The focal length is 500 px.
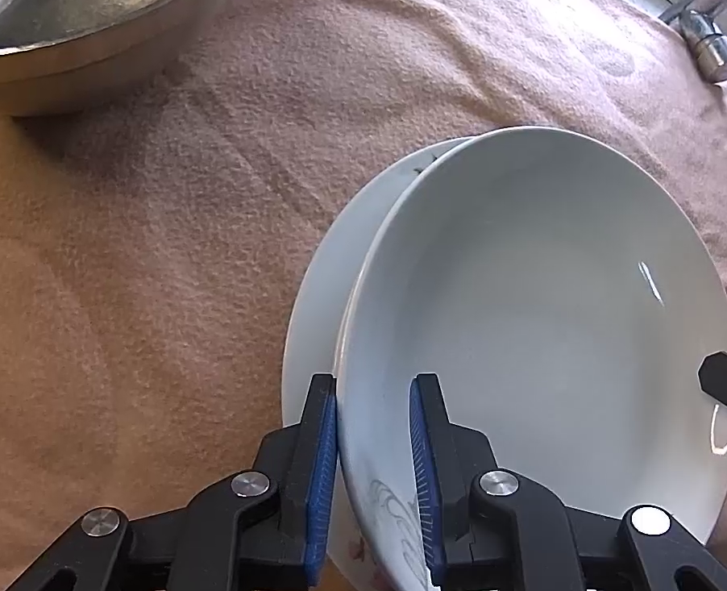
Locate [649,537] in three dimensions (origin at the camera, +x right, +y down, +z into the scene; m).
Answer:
(0.045, 0.039, 0.062)

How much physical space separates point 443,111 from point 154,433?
18.2 cm

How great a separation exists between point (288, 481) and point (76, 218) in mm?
129

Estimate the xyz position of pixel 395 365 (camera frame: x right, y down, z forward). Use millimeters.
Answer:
(9, 20, 137)

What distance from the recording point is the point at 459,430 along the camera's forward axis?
9.7cm

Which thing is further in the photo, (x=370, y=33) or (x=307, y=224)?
(x=370, y=33)

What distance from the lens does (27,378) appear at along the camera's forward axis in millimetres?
138

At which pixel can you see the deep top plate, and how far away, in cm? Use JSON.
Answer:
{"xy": [537, 336], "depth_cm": 16.7}

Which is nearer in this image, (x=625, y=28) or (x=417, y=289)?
(x=417, y=289)

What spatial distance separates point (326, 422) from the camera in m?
0.10

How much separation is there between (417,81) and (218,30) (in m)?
0.09

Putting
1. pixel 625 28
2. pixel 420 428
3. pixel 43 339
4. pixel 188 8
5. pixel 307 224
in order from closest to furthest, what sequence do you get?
pixel 420 428 < pixel 188 8 < pixel 43 339 < pixel 307 224 < pixel 625 28

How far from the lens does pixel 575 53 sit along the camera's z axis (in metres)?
0.27

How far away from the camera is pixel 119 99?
17.0 centimetres

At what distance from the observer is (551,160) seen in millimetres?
162

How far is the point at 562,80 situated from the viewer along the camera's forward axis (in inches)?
9.85

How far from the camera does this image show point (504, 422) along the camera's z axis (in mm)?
157
